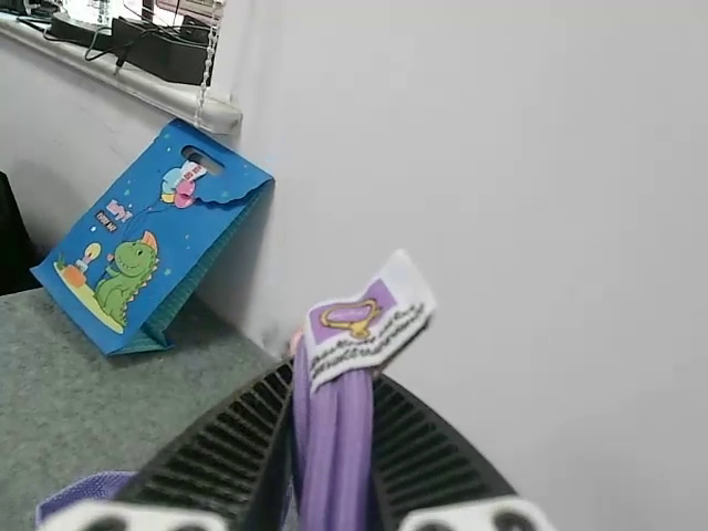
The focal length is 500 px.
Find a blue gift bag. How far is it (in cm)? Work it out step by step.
Pixel: (136, 254)
Endpoints: (82, 328), (239, 156)
Span in the image = √((239 - 82)² + (328 - 156)²) = 233 px
Actual span ≈ 26.2 cm
Distance = focal length · actual span / span in the image = 500 · 26.2 / 233 = 56.2 cm
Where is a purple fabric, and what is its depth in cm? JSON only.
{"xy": [325, 439], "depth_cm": 8.9}
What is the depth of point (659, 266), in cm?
37.2
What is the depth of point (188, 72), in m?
0.662
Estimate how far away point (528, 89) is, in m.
0.405
